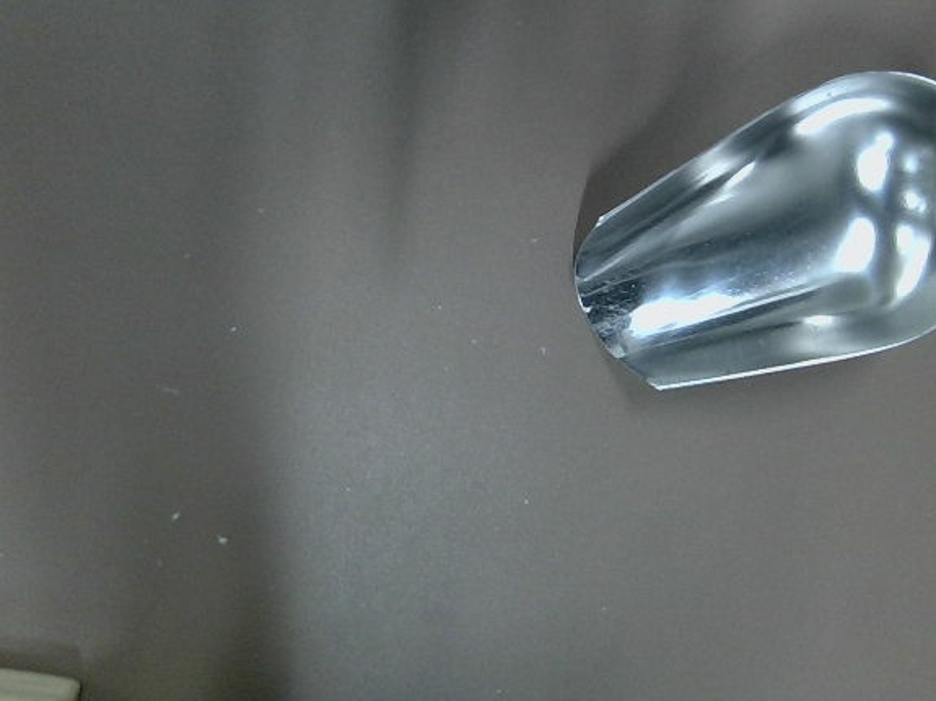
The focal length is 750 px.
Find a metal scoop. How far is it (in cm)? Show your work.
Pixel: (826, 236)
Edge pixels: (762, 116), (878, 349)
Apparent span = √((878 - 762)² + (349 - 116)²) = 260 px
Physical span ≈ 9.6 cm
Depth = focal length · physical span / apparent span = 750 · 9.6 / 260 = 27.7 cm
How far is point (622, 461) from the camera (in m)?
0.305
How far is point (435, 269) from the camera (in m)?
0.279
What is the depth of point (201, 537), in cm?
28.7
